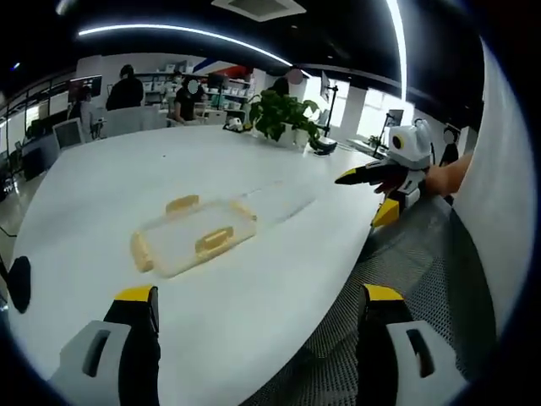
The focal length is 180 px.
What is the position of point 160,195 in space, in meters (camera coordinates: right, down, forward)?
(-0.221, -0.020, 0.322)

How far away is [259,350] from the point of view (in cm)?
13.3

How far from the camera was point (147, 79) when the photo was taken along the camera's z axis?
2.394m

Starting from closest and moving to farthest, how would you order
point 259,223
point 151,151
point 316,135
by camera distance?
point 259,223
point 151,151
point 316,135

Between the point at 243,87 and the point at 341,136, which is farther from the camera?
the point at 341,136

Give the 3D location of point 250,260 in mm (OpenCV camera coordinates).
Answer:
(-23, 75, 237)

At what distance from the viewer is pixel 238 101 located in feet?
13.221

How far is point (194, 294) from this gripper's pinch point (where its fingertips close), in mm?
107

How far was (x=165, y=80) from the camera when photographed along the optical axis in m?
2.649

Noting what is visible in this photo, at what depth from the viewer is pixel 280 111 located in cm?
76.7

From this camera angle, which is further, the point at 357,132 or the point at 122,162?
the point at 357,132

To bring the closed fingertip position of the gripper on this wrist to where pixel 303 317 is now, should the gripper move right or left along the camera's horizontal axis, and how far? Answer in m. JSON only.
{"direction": "right", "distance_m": 0.044}

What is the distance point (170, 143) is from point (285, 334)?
0.770 metres

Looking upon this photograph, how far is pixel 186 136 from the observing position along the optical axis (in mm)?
784

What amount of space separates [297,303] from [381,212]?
167mm

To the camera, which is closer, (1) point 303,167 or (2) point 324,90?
(1) point 303,167

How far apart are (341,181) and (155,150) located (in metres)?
0.628

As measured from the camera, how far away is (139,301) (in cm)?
6.7

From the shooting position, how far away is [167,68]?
102.18 inches

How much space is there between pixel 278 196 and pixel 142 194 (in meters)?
0.304

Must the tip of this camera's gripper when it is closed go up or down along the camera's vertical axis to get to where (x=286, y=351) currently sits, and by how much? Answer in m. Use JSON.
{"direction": "down", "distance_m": 0.096}

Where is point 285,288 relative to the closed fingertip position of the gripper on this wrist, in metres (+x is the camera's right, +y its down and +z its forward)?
(0.025, 0.053, 0.082)

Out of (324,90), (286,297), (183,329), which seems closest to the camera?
(183,329)

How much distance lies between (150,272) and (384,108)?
19.110 feet

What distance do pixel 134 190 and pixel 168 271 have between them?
0.791 ft

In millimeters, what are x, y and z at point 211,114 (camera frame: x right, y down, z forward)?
(-1067, -1739, 3017)

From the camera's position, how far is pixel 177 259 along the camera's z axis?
0.209 m
